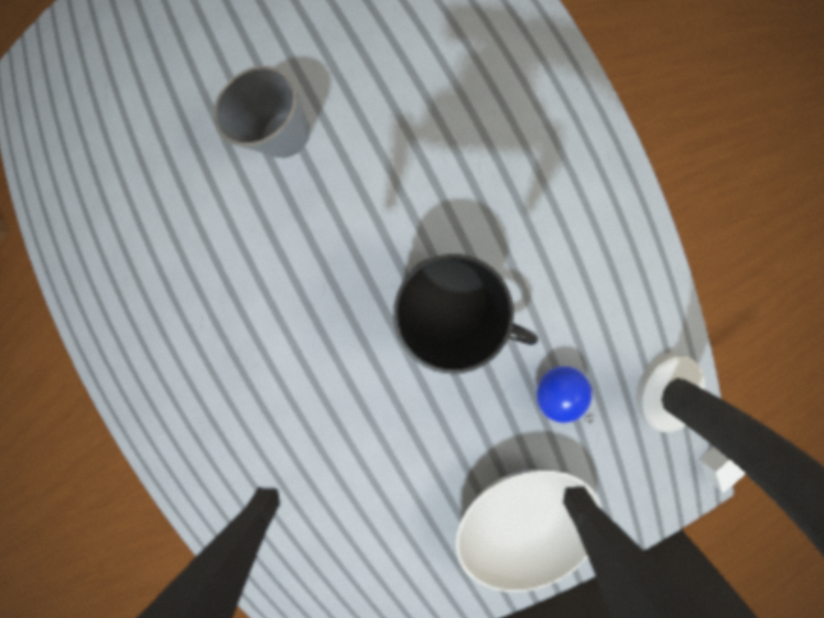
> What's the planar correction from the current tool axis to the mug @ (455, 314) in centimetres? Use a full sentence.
To face the mug @ (455, 314) head-on, the hand should translate 3.3 centimetres to the right and 3.2 centimetres up.
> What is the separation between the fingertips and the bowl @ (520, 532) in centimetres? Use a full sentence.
The distance from the fingertips to the bowl @ (520, 532) is 37.3 centimetres.
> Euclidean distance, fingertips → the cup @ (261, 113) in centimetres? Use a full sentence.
The gap between the jaw tips and the cup @ (261, 113) is about 37.6 centimetres.
